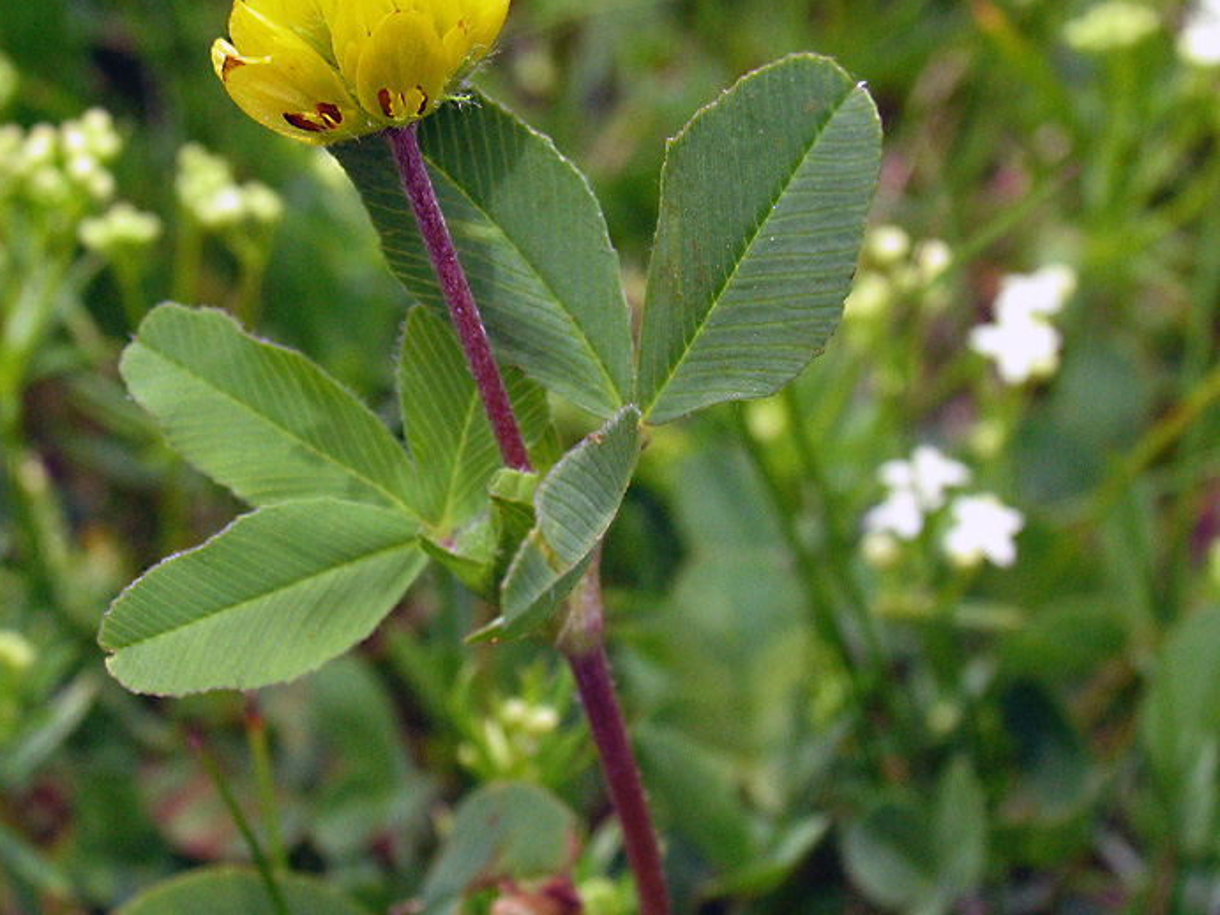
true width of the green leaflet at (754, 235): 1.1 centimetres
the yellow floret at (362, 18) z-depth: 9.2 centimetres
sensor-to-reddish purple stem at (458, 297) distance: 10.1 centimetres
